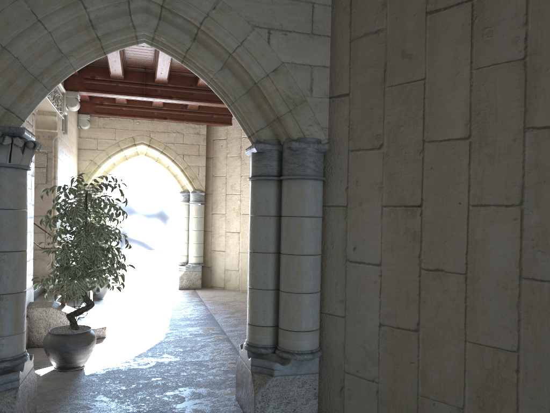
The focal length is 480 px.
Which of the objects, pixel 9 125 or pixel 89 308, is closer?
pixel 9 125

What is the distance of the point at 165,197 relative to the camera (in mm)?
10156

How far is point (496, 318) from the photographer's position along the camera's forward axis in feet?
7.46

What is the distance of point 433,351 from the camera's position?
2.50 meters

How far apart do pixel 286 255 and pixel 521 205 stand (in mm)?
1320

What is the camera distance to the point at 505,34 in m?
2.25

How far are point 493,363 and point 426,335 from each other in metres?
0.36

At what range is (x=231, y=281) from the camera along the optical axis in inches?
335

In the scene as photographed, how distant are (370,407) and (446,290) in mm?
862

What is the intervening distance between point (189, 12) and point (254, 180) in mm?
1040

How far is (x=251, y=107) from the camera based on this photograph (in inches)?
117

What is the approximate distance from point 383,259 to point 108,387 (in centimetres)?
225

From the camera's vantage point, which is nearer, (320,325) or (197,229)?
(320,325)

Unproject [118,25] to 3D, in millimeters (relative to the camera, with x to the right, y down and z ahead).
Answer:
(-901, -1168, 2739)

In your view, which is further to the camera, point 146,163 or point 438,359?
point 146,163

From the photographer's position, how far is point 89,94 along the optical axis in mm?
6588

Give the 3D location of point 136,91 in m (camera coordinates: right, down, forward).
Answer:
(-1.93, -1.91, 6.62)

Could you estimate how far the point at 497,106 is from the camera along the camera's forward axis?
7.46ft

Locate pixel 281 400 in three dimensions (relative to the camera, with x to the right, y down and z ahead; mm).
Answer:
(40, 1032, 2863)

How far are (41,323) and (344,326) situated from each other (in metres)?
3.11

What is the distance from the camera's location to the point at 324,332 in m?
3.04

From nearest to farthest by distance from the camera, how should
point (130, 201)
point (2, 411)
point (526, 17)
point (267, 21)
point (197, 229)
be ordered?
point (526, 17)
point (2, 411)
point (267, 21)
point (197, 229)
point (130, 201)

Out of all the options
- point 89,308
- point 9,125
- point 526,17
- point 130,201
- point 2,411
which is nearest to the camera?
point 526,17
